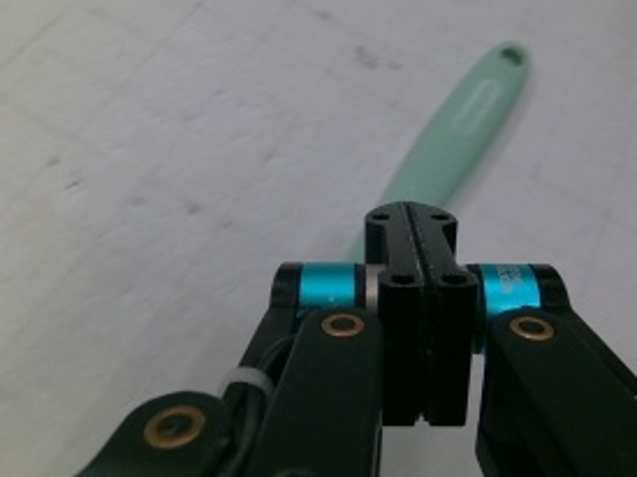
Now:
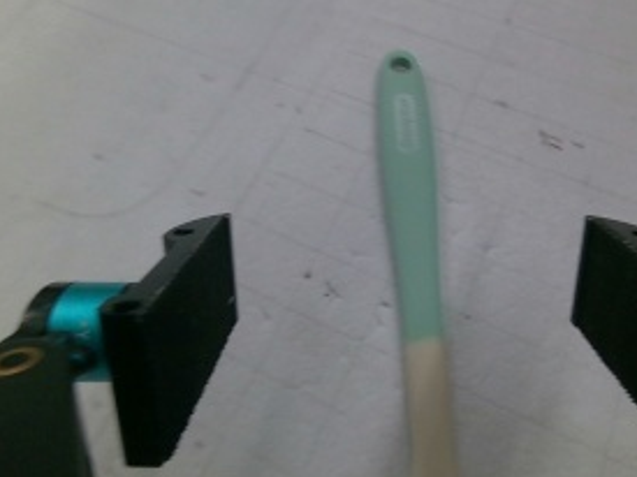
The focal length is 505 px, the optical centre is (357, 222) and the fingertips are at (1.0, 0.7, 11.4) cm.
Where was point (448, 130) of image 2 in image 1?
[256, 34]
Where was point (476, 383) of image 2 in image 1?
[219, 294]
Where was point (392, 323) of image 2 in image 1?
[139, 222]
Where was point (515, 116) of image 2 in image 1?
[333, 30]
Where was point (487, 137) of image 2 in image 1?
[298, 46]
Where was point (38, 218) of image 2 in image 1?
out of view
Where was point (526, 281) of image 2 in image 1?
[304, 194]
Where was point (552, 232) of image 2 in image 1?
[345, 149]
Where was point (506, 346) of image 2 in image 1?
[263, 259]
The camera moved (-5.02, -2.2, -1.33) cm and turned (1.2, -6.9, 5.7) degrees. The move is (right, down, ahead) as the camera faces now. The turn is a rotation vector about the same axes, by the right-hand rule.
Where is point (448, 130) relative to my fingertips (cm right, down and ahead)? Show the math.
In image 1: (256, 34)
Lens distortion: small
With the camera's turn undone = (256, 34) rotated by (-1.2, 6.9, -5.7) degrees = (301, 57)
Shift in x = 301 − 448 = -147 px
Pixels from centre = 301 − 357 = -56 px
Depth = (focal length × move right − pixels from centre × move ahead) / shift = (505 × (-5.02) − (-56) × (-1.33)) / (-147) = (-2535.1 − 74.48) / (-147) = -2609.58 / (-147) = 17.8 cm
Right of the camera = (x − centre x) × depth / focal length = (448 − 357) × 17.8 / 505 = 3.2 cm
Down from the camera = (y − centre y) × depth / focal length = (130 − 222) × 17.8 / 505 = -3.2 cm
Offset = (right, down, depth) − fingertips = (3.2, -3.2, 17.8) − (1.0, 0.7, 11.4) = (2.2, -3.9, 6.4) cm
Would the fingertips close on that exact spot? no
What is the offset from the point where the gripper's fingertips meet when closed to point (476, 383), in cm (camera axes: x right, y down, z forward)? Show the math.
In image 1: (219, 294)
Lens distortion: small
With the camera's turn undone = (219, 294) rotated by (-1.2, 6.9, -5.7) degrees = (290, 313)
Shift in x = 290 − 476 = -186 px
Pixels from centre = 290 − 357 = -67 px
Depth = (focal length × move right − pixels from centre × move ahead) / shift = (505 × (-5.02) − (-67) × (-1.33)) / (-186) = (-2535.1 − 89.11) / (-186) = -2624.21 / (-186) = 14.1 cm
Right of the camera = (x − centre x) × depth / focal length = (476 − 357) × 14.1 / 505 = 3.3 cm
Down from the camera = (y − centre y) × depth / focal length = (383 − 222) × 14.1 / 505 = 4.5 cm
Offset = (right, down, depth) − fingertips = (3.3, 4.5, 14.1) − (1.0, 0.7, 11.4) = (2.3, 3.8, 2.7) cm
Would the fingertips close on that exact spot? no
